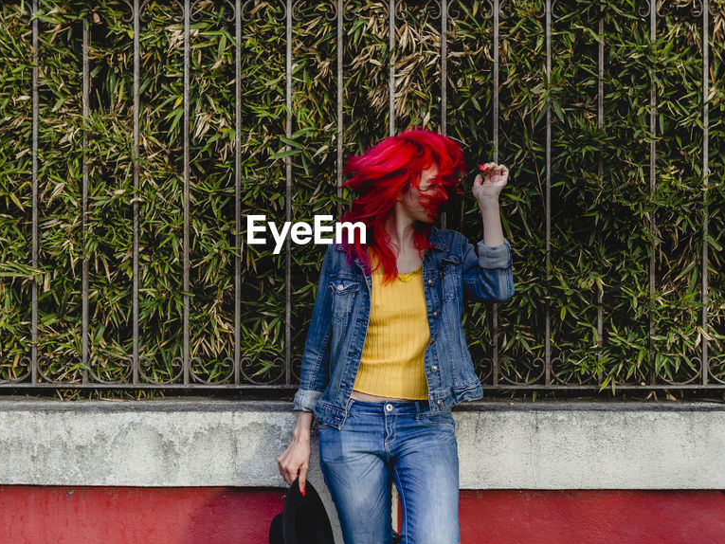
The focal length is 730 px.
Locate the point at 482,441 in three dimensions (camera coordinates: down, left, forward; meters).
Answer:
(0.69, -0.50, 3.02)

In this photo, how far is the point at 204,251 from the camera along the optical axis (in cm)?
317

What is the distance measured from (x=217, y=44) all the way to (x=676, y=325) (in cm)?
229

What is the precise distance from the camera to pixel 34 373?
3.26 m

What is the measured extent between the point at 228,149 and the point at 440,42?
101 centimetres

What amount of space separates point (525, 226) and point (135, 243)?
165 centimetres

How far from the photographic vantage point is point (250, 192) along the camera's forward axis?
10.2 ft

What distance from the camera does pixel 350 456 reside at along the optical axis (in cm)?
258

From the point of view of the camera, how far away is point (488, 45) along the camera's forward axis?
119 inches

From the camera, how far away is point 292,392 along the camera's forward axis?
3202mm

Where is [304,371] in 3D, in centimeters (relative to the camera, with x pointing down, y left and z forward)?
(36, 21, 275)

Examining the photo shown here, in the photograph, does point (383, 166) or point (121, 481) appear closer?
point (383, 166)

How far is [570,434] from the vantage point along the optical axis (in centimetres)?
299

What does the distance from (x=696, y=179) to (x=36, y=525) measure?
314 cm

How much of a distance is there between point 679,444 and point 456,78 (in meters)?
1.78

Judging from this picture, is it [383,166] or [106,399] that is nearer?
[383,166]

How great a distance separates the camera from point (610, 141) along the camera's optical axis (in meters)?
2.97

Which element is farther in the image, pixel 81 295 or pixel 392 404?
pixel 81 295

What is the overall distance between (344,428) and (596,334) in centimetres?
117

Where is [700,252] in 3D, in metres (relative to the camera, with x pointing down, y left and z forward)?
(-0.08, -1.43, 3.01)

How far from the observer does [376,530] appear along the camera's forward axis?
2.62 meters
